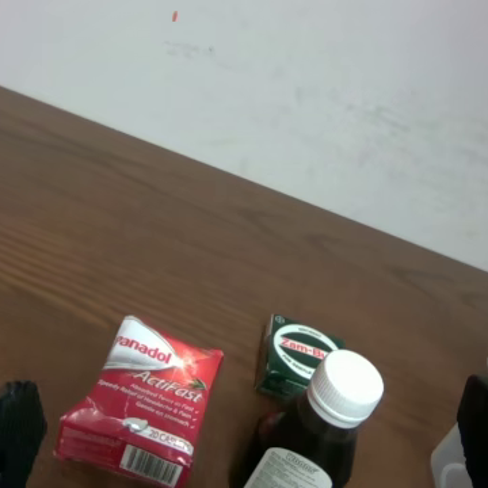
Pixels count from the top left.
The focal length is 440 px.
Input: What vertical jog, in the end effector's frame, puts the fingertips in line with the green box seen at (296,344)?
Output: down 14.3 cm
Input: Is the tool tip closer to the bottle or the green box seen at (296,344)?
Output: the bottle
